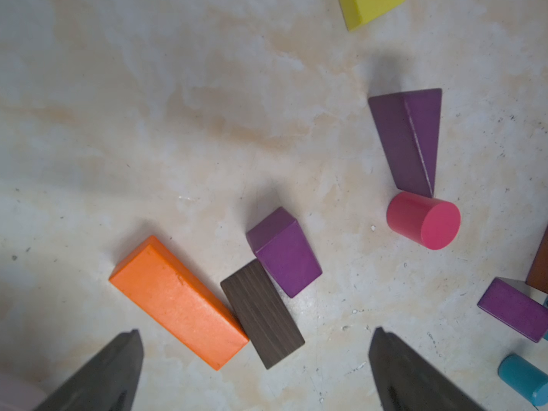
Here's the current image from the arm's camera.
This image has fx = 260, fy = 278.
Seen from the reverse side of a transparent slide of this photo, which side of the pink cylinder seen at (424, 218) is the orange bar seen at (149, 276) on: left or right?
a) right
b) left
a
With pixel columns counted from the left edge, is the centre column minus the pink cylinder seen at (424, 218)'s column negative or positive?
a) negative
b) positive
a
